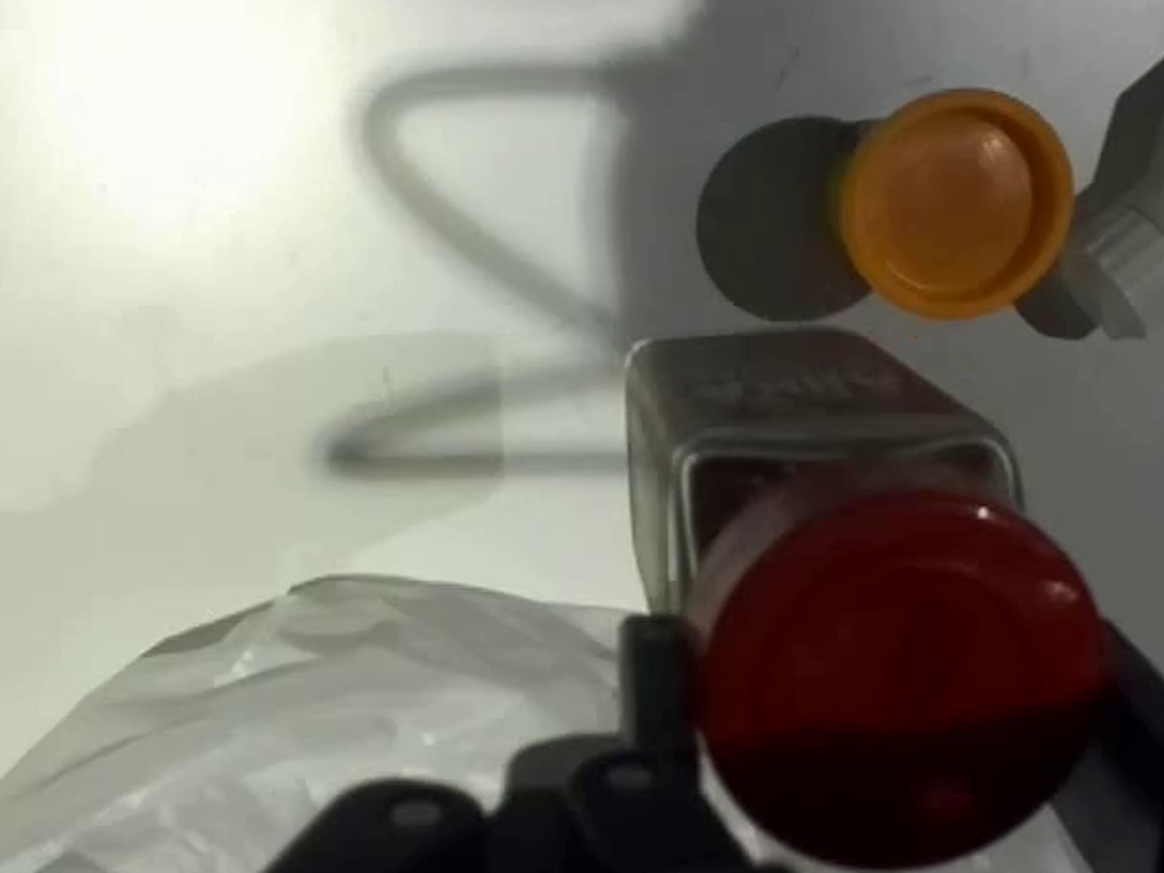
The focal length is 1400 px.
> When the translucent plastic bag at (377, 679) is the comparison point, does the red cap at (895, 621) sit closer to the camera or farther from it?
closer
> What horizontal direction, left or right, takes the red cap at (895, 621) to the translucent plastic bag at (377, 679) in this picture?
left
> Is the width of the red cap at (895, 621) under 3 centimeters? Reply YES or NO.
NO
